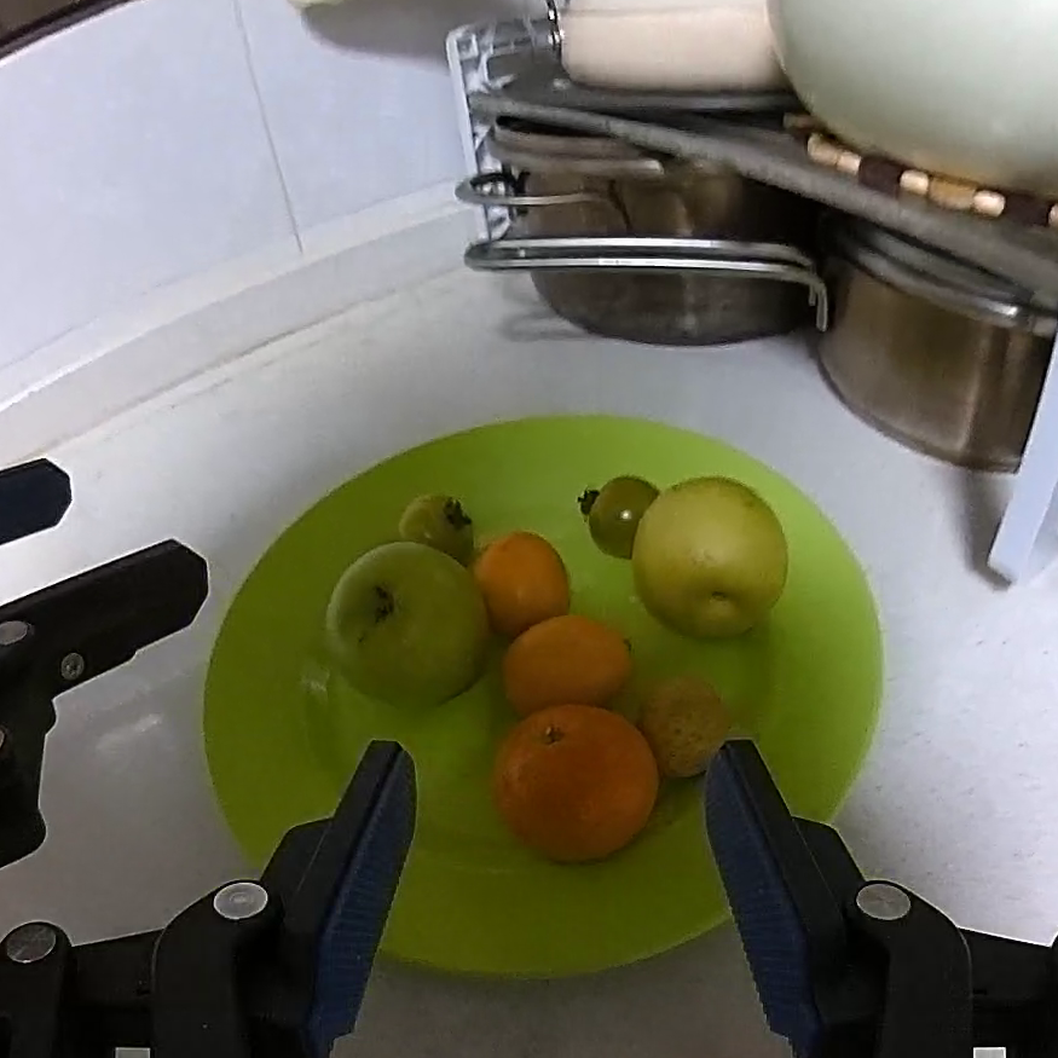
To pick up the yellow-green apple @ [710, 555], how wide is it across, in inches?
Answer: Approx. 1.9 inches.
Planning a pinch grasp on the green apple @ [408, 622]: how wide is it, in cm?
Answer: Approx. 4.9 centimetres.
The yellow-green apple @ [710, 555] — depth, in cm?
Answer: Approx. 21.4 centimetres.
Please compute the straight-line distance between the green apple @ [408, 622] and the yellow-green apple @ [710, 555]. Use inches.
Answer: Approx. 3.5 inches.
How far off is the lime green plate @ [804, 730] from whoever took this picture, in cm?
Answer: Approx. 20.1 centimetres.
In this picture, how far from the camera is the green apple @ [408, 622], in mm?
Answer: Approx. 207 millimetres.
